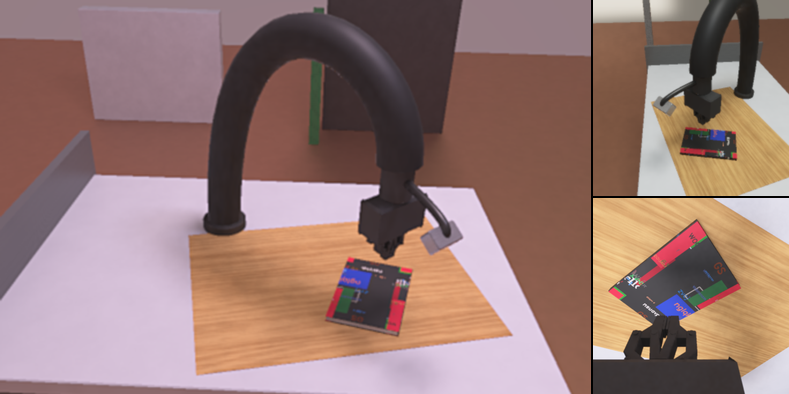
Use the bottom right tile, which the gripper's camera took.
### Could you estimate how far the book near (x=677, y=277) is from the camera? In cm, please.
22.7 cm.

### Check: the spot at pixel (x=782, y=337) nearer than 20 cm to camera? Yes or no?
No.

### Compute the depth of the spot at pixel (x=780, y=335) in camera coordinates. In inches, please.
12.8 in.

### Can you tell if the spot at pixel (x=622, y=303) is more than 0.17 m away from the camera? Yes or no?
Yes.

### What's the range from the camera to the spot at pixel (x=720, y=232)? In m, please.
0.195 m.

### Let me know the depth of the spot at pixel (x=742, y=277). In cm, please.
23.6 cm.

